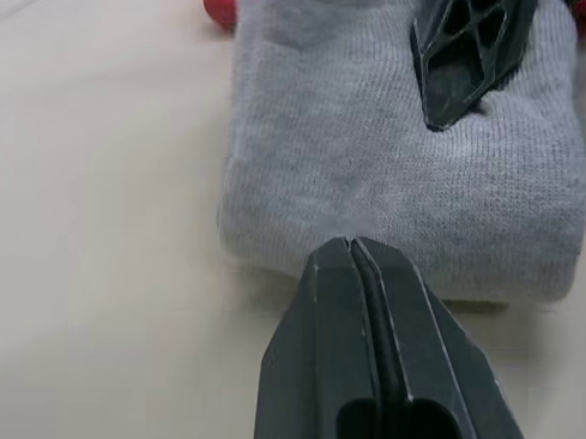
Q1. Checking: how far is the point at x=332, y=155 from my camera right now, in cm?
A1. I'd estimate 11.4 centimetres.

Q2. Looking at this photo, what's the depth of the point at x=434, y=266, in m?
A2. Maybe 0.108 metres.

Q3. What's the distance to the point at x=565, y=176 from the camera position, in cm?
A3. That's 10.2 centimetres.

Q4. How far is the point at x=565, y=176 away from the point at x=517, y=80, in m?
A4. approx 0.031 metres

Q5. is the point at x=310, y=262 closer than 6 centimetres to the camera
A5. no

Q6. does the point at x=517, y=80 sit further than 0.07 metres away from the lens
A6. yes

